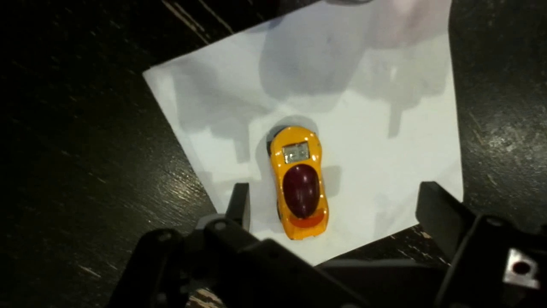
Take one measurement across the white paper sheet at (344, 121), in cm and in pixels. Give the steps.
Physical size: about 16.7 cm
Opposite edges: (199, 179), (453, 78)
Size in pixels = sqrt((453 - 199)^2 + (179 - 78)^2) = 273 px
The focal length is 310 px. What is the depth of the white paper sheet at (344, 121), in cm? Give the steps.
Distance = focal length * physical size / size in pixels = 310 * 16.7 / 273 = 19.0 cm
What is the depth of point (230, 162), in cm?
18.7
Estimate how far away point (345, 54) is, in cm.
17.5
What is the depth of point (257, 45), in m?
0.165
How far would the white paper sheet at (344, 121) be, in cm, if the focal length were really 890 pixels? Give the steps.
Distance = focal length * physical size / size in pixels = 890 * 16.7 / 273 = 54.4 cm
